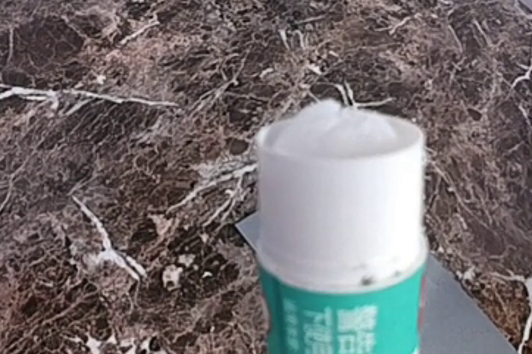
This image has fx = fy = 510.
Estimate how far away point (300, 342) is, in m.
0.061
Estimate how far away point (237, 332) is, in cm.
29.1
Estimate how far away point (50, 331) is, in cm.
24.6
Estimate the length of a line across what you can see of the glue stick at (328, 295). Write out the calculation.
Actual size ≈ 2.0 cm
Edges: (265, 295), (421, 295)
Size in the image = 421 - 265 = 156 px
